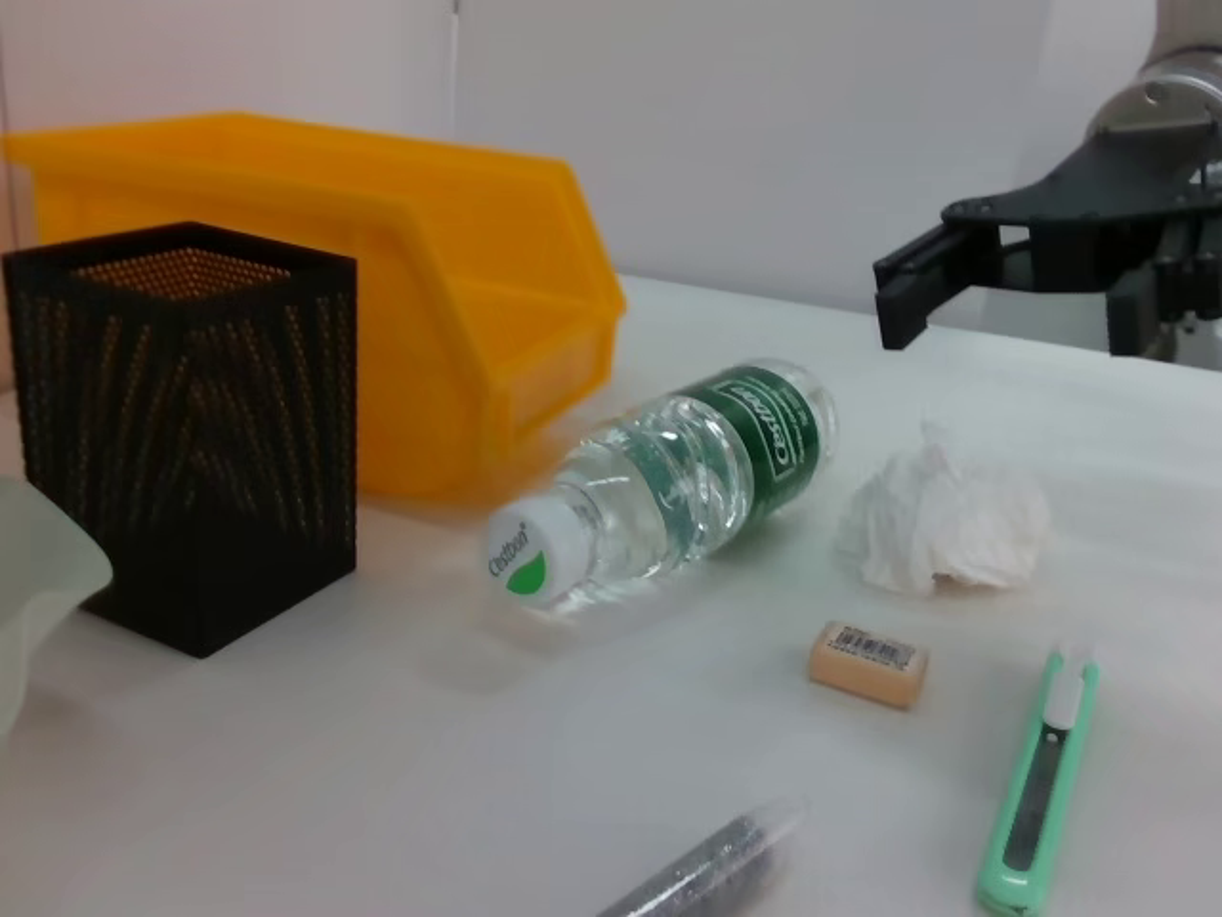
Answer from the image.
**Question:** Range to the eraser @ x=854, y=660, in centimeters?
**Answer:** 35.2 centimeters

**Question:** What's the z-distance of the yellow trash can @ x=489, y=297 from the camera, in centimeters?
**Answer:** 53.6 centimeters

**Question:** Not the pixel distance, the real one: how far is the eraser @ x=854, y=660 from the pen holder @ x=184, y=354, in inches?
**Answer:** 8.3 inches

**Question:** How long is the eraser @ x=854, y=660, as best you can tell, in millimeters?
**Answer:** 33 millimeters

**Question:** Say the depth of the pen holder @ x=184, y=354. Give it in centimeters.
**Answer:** 30.7 centimeters

